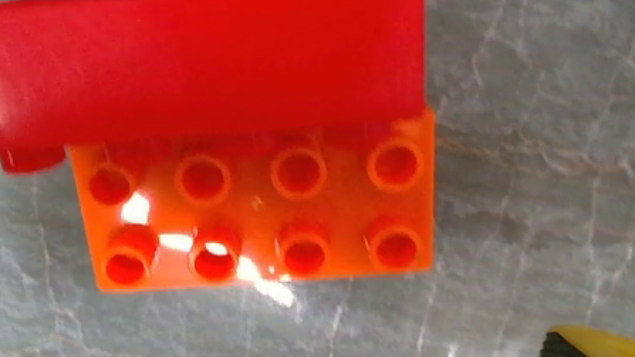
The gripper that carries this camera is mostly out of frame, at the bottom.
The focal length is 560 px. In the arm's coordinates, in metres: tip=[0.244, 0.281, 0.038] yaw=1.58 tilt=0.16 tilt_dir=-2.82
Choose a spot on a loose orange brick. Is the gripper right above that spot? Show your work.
Loose orange brick: at (259, 211)
Spot straight below the gripper: (264, 279)
Gap right in the picture ≈ -0.001 m
Gap up in the picture ≈ 0.021 m
Picture right, in the arm's axes = (cos(yaw), sin(yaw)) = (cos(1.58), sin(1.58)) = (-0.009, 1.000)
Picture up, in the arm's axes = (-sin(yaw), cos(yaw)) = (-1.000, -0.009)
Move = gap right · picture right + gap up · picture up = -0.001 · (-0.009, 1.000) + 0.021 · (-1.000, -0.009) = (-0.021, -0.001) m
Goal = tip + move = (0.244, 0.281) + (-0.021, -0.001) = (0.223, 0.280) m
Length of the move = √((-0.021)² + (-0.001)²) = 0.021 m
Lined up (within 0.02 m)? 0.021 ≥ 0.02, so no
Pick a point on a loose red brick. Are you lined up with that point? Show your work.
Loose red brick: at (182, 54)
Spot straight below the gripper: (264, 279)
Gap right in the picture ≈ -0.010 m
Gap up in the picture ≈ 0.051 m
Picture right, in the arm's axes = (cos(yaw), sin(yaw)) = (cos(1.58), sin(1.58)) = (-0.009, 1.000)
Picture up, in the arm's axes = (-sin(yaw), cos(yaw)) = (-1.000, -0.009)
Move = gap right · picture right + gap up · picture up = -0.010 · (-0.009, 1.000) + 0.051 · (-1.000, -0.009) = (-0.051, -0.010) m
Goal = tip + move = (0.244, 0.281) + (-0.051, -0.010) = (0.193, 0.271) m
Length of the move = √((-0.051)² + (-0.010)²) = 0.052 m
Lined up (within 0.02 m)? 0.052 ≥ 0.02, so no
